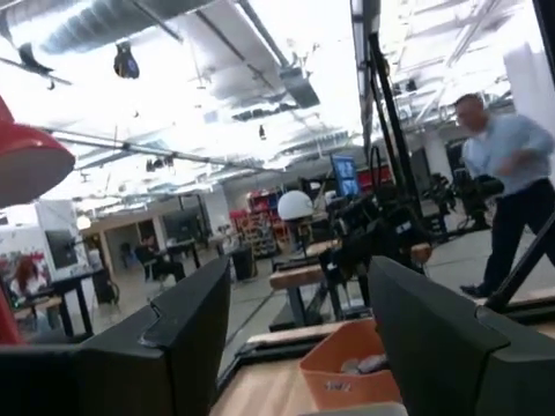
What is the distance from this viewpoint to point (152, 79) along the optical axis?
4276 mm

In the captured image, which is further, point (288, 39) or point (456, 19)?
point (456, 19)

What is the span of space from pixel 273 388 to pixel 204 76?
4281 millimetres

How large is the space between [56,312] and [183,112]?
2.843 metres

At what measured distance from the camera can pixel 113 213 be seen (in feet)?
15.957

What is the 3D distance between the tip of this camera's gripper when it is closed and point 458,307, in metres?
0.045

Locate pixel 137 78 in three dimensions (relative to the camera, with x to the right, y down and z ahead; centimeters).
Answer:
(-150.6, -139.4, 398.6)

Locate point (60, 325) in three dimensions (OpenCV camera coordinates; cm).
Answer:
(-202.7, 109.6, 343.7)

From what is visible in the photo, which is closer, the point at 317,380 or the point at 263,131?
the point at 317,380

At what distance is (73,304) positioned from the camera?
355.9cm

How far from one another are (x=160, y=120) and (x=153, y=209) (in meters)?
1.188

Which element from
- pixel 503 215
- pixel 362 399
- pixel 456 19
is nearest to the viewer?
pixel 362 399

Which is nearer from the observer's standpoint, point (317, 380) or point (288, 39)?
point (317, 380)

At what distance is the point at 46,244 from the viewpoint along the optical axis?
11.782ft

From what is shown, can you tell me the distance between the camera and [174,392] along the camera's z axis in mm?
62

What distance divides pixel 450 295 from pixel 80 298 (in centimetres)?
413.6

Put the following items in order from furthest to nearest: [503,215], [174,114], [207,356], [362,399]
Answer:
[174,114] → [503,215] → [362,399] → [207,356]

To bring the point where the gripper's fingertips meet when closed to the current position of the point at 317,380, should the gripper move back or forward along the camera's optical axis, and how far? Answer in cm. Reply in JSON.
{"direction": "forward", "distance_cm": 42.1}

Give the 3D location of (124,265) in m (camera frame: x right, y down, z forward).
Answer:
(-1.977, 0.737, 4.784)

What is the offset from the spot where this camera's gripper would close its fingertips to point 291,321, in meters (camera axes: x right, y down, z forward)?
(0.077, 0.666, 2.143)

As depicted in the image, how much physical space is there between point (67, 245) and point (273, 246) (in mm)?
2524

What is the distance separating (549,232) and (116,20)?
3027 millimetres

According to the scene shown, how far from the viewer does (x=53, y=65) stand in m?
3.190

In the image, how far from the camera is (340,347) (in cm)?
65.8

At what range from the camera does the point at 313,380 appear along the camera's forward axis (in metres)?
0.534

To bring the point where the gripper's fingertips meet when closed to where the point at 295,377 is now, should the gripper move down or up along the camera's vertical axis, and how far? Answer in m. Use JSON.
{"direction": "down", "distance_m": 0.305}

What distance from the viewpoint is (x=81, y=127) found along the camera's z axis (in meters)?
4.348
